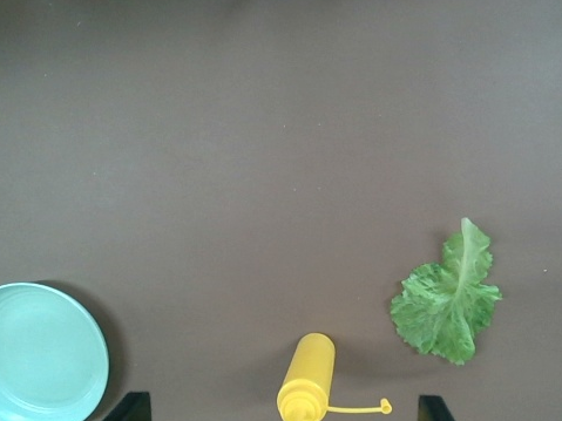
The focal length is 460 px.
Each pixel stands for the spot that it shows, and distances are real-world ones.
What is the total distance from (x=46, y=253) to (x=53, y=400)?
192 millimetres

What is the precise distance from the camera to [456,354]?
1.666 ft

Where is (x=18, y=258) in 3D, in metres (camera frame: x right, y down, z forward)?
(-0.331, 0.062, 0.597)

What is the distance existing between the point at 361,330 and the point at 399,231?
12.8cm

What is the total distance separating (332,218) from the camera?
0.531 meters

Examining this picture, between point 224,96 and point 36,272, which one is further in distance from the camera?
point 36,272

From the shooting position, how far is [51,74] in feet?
1.877

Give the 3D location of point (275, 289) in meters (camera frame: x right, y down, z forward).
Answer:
(-0.007, 0.095, 0.547)

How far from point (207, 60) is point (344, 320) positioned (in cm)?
34.5

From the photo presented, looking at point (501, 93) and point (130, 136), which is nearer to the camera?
point (501, 93)

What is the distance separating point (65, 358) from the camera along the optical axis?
58.9 cm

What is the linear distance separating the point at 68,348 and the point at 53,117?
0.287 m

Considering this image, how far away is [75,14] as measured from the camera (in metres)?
0.562

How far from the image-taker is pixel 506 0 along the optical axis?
48.6 centimetres

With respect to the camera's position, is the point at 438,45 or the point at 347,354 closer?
the point at 438,45

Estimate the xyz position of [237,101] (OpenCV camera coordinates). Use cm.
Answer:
(-4.9, -12.5, 53.9)

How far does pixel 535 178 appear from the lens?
1.614 feet

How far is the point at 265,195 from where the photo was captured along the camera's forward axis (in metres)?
0.541

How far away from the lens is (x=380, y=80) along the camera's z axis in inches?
20.16

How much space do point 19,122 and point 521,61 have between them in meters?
0.591

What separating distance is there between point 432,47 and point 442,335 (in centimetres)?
32.9
